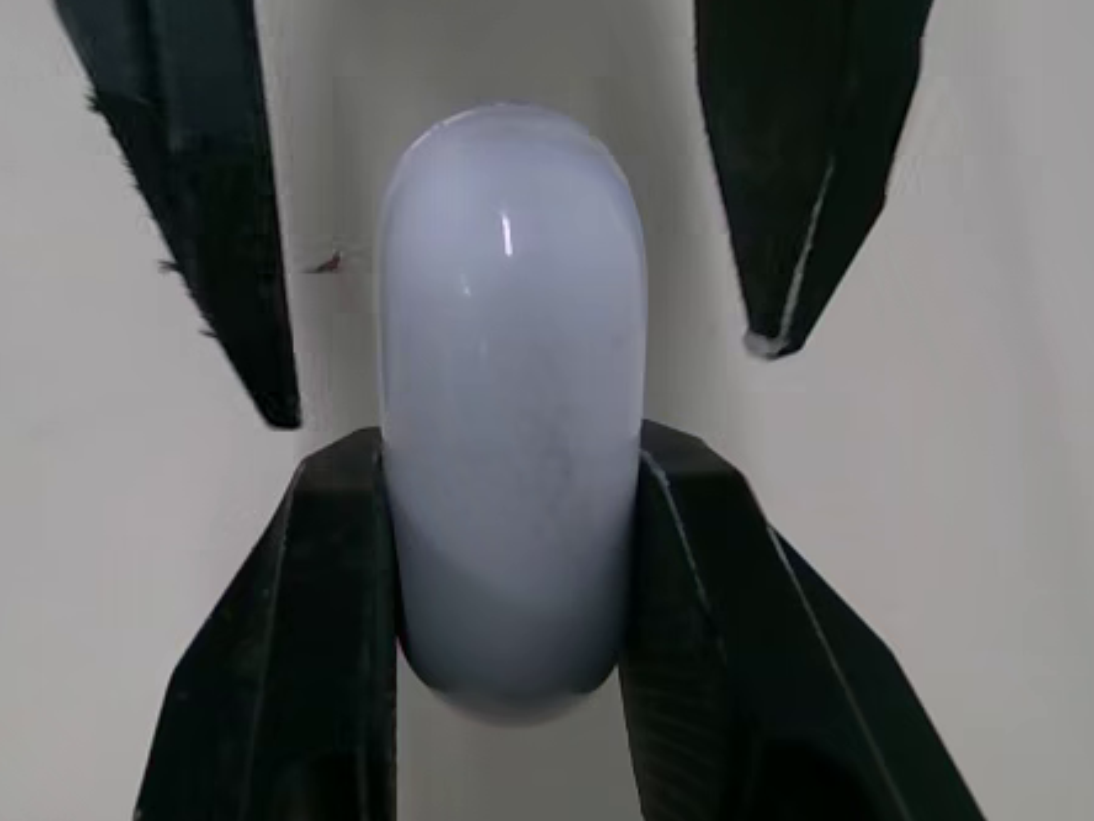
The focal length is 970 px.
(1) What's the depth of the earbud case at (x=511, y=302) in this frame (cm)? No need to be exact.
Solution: 7 cm
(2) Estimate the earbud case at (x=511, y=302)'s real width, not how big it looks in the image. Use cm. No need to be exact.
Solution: 2 cm
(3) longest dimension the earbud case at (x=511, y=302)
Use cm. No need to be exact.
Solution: 5 cm
